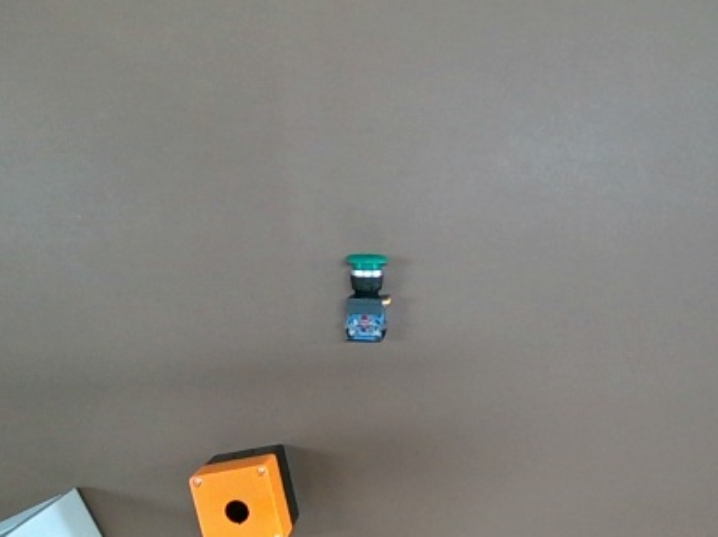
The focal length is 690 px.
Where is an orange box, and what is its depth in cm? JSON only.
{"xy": [243, 491], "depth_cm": 61.2}
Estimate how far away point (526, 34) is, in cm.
61.1
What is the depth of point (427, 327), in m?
0.652
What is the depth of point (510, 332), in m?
0.652
